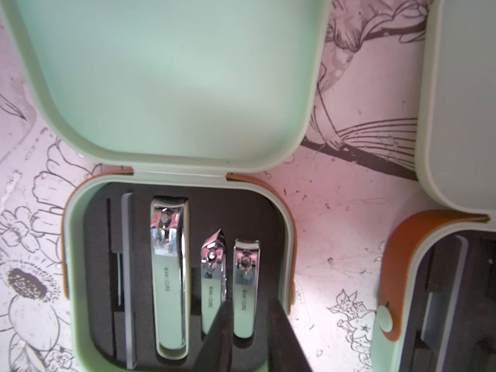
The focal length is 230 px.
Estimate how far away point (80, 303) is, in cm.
11.2
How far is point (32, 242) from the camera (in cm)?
12.6
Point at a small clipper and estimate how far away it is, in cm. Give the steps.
Position in the image: (213, 250)
Edges: (201, 281), (225, 281)
Apparent size = 225 - 201 = 24 px
Actual size: about 1.2 cm
Distance from the camera = focal length * actual size / apparent size = 230 * 1.2 / 24 = 11.5 cm
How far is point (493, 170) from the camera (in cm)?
11.7
